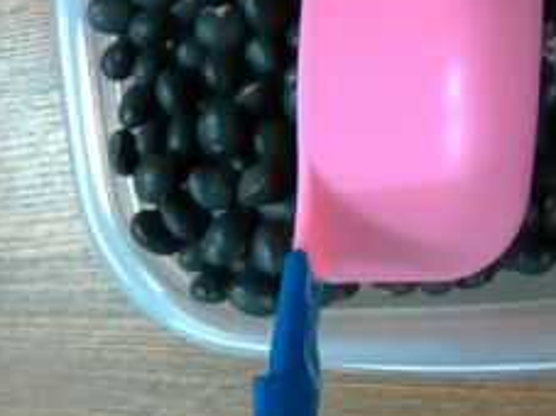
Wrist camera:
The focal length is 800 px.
How far back from the lens is pixel 491,309?
[A] 14.4 cm [B] 20.6 cm [C] 29.3 cm
Answer: A
What's the depth to pixel 513,348?
[A] 14.0 cm [B] 6.6 cm
Answer: A
Estimate depth: pixel 82,409.
[A] 12.6 cm [B] 25.6 cm [C] 6.2 cm
Answer: B
Guess how far pixel 224,329 is from the lens.
[A] 8.0 cm [B] 2.1 cm [C] 4.1 cm [D] 15.5 cm
Answer: D
Can you see whether pixel 385,409 or pixel 459,45 is farther from the camera?
[A] pixel 385,409 [B] pixel 459,45
Answer: A
